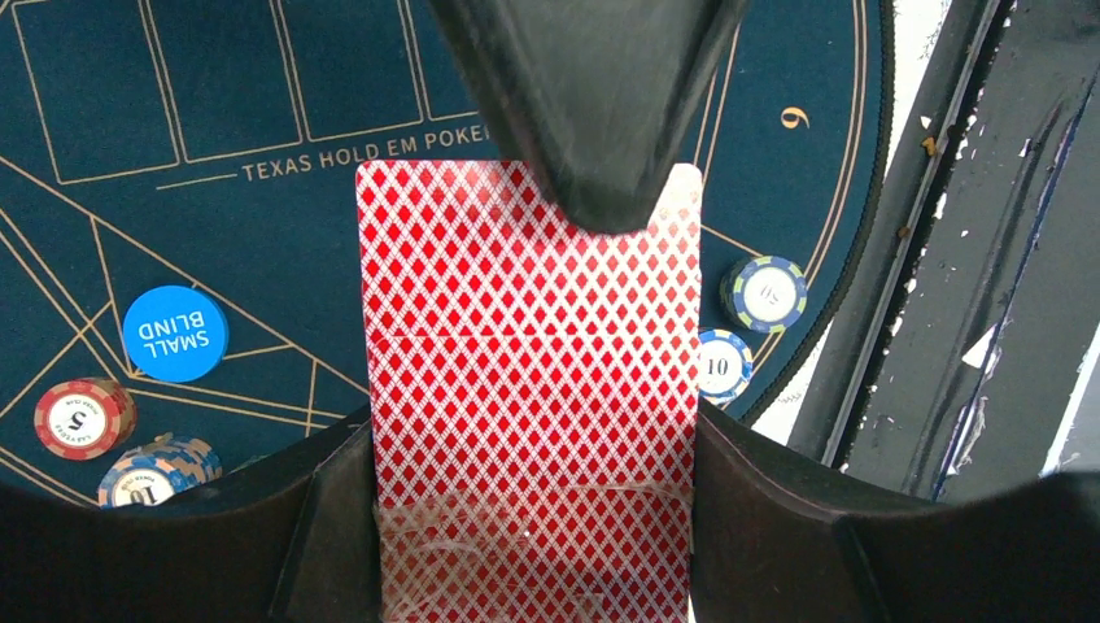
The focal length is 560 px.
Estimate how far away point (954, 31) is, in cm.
31.7
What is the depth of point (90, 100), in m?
0.277
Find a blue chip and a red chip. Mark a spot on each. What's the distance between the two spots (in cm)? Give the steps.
Blue chip: at (173, 325), depth ≈ 28.3 cm
Red chip: at (86, 414), depth ≈ 27.5 cm
Offset in the image plane ≈ 5.9 cm
Depth offset = 28.3 - 27.5 = 0.8 cm
Distance = sqrt(offset in the image plane^2 + depth offset^2) = sqrt(5.9^2 + 0.8^2) = 6.0 cm
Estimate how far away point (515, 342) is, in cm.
10.6
